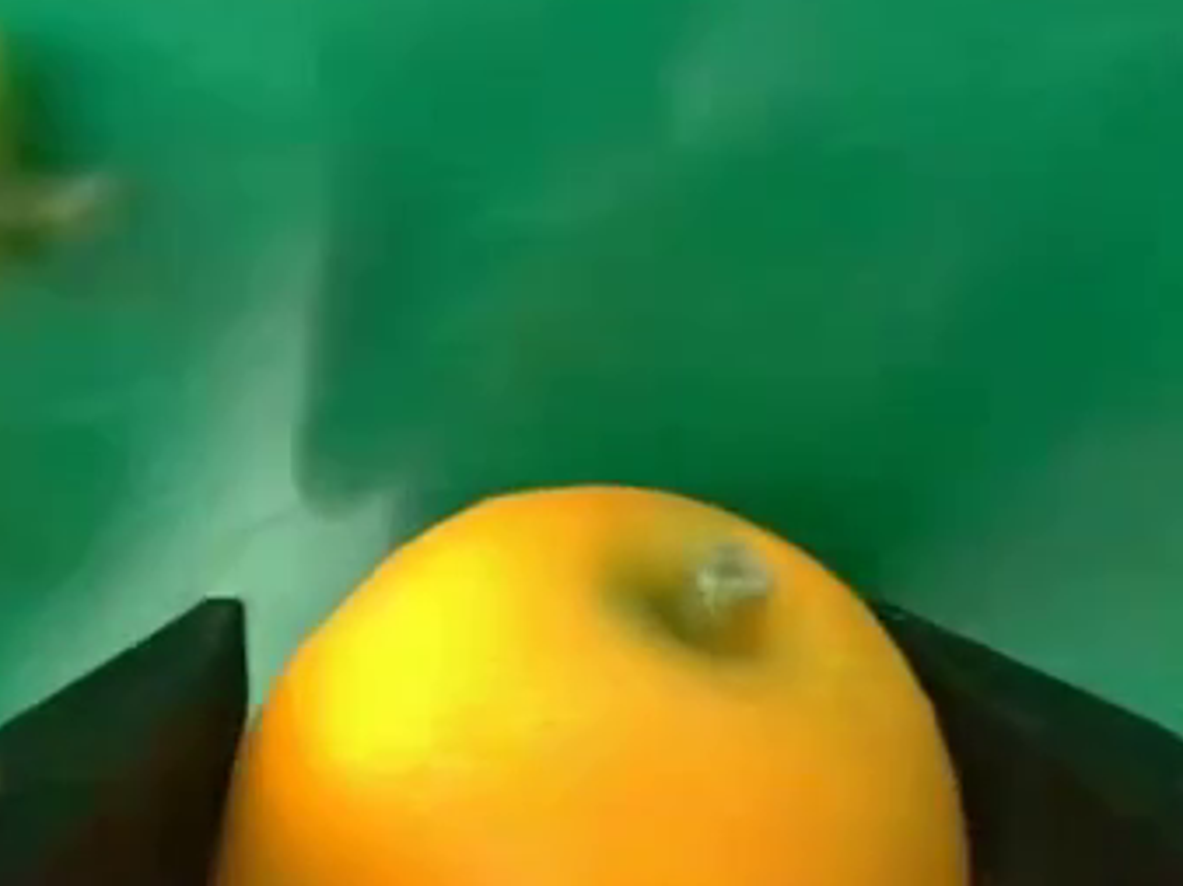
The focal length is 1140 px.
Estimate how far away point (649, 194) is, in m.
0.090
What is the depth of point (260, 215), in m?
0.099
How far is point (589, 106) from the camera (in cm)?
8.8
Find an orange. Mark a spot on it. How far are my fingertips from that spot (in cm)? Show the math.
Where the fingertips would meet: at (545, 646), depth ≈ 11.0 cm
Orange: at (596, 852), depth ≈ 6.8 cm
Forward = object depth − fingertip depth = 6.8 − 11.0 = -4.2 cm
Right of the fingertips ≈ -0.1 cm
Down from the fingertips ≈ 0.5 cm
Straight-line distance = √(forward² + right² + down²) = √((-4.2)² + (-0.1)² + 0.5²) = 4.2 cm
